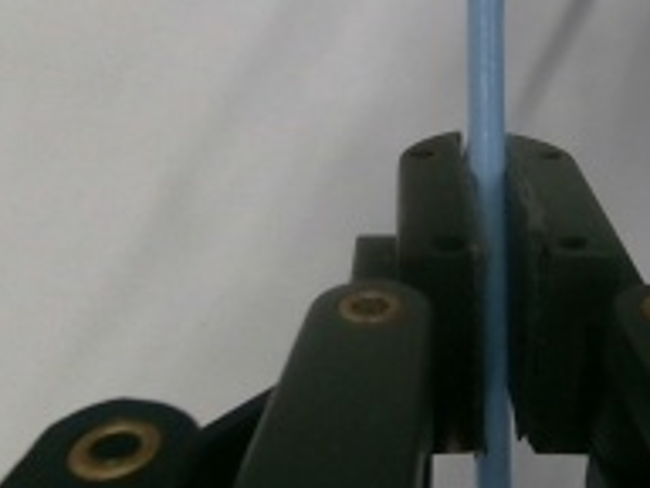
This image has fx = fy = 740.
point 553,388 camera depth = 0.08 meters
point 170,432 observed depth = 0.07 meters
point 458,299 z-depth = 0.09 meters
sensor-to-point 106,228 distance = 0.16 meters
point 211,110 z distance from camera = 0.16 meters
